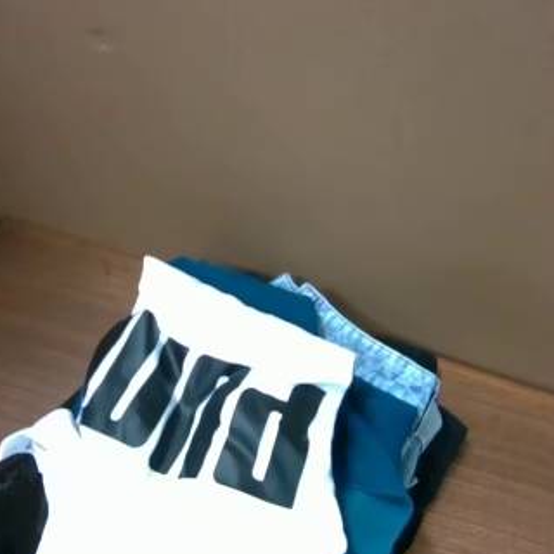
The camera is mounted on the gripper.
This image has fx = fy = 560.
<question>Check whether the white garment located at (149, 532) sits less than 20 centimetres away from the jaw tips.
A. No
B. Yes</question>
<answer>A.</answer>
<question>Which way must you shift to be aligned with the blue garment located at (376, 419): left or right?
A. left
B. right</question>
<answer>B.</answer>
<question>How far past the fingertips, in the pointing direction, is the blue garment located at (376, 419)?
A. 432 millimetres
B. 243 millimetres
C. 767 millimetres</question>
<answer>B.</answer>
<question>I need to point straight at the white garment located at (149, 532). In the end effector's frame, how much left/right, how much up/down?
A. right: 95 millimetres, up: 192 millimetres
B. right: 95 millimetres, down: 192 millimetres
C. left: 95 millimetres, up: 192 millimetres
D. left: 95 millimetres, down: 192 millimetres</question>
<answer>D.</answer>
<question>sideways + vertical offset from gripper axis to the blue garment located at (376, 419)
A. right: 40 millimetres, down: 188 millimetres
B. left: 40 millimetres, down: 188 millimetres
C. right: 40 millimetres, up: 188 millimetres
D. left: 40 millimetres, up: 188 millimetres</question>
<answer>A.</answer>
